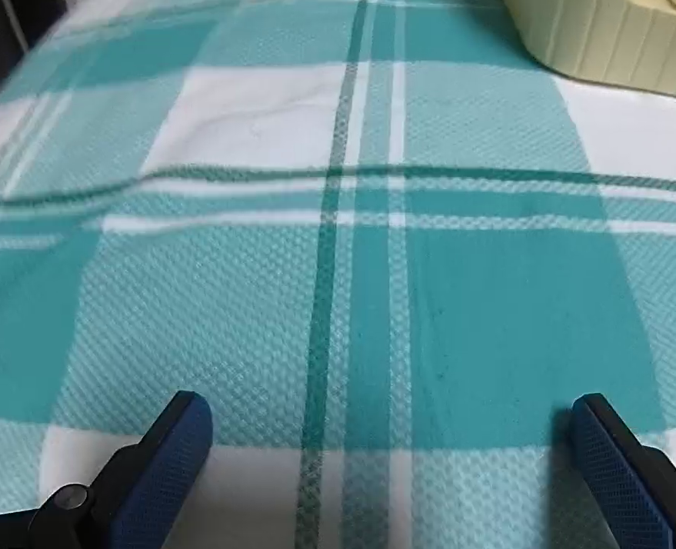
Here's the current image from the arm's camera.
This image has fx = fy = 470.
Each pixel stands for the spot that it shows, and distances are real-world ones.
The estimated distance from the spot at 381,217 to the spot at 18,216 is 0.152m.
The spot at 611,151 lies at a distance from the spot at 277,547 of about 0.183m.
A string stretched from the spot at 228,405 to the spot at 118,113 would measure 0.156m.
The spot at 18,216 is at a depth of 0.169m.
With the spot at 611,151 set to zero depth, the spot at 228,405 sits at -0.045m.
